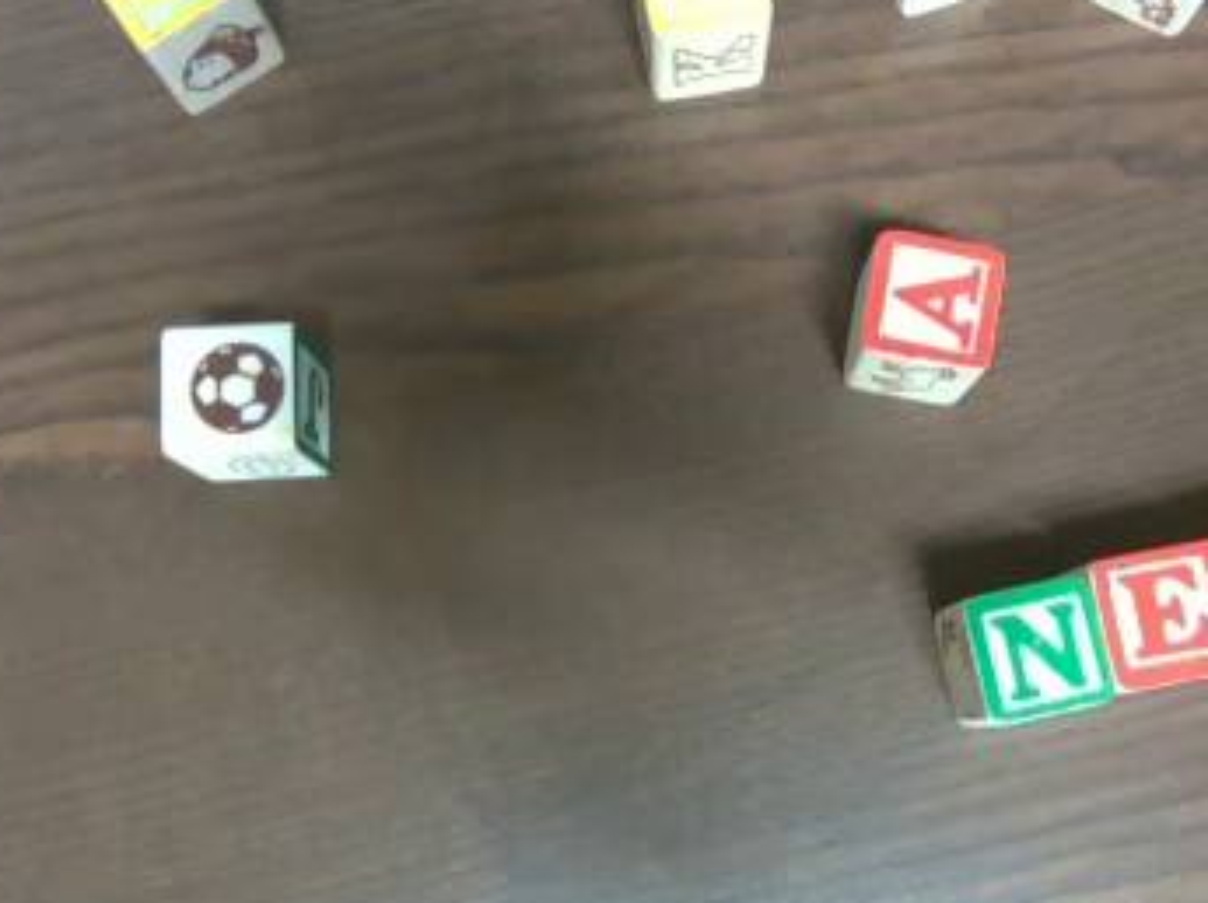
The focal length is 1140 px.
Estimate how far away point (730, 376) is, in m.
0.288
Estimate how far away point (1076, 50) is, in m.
0.300
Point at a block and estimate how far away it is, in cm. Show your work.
Pixel: (929, 295)
Edges: (913, 396), (939, 238)
Size in the image = √((939 - 913)² + (396 - 238)²) = 160 px
Actual size ≈ 3.7 cm
Depth = focal length × actual size / size in the image = 1140 × 3.7 / 160 = 26.4 cm
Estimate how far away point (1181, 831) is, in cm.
27.8
